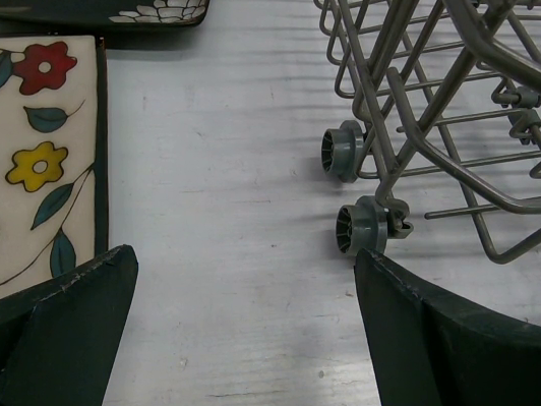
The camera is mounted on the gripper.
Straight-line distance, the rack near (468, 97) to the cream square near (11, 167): 12.1 inches.
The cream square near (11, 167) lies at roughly 8.5 inches from the camera.
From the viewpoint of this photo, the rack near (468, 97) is 11.8 inches away.
